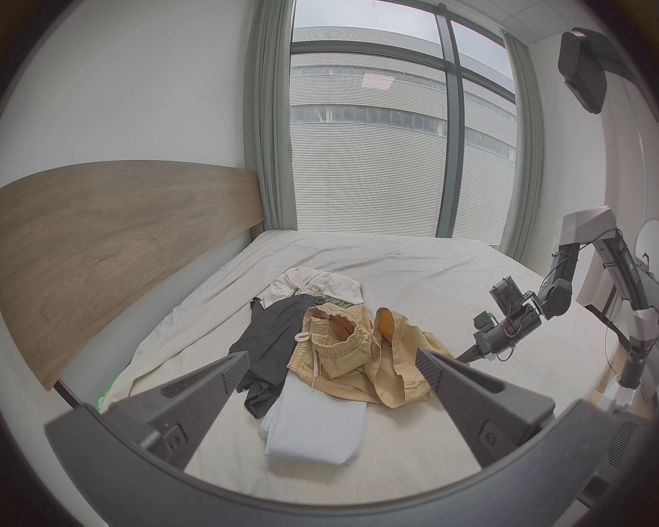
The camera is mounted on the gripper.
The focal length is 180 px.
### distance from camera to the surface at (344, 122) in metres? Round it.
about 1.2m

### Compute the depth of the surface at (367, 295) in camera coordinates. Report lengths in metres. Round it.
about 0.6m

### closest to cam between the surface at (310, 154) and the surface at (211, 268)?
the surface at (211, 268)

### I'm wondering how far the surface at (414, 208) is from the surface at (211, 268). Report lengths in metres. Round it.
about 1.6m

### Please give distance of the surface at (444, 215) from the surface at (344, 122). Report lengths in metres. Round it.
about 1.2m

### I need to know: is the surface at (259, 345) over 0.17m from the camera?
yes

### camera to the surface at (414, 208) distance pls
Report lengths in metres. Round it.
about 1.5m

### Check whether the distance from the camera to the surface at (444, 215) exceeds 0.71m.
yes

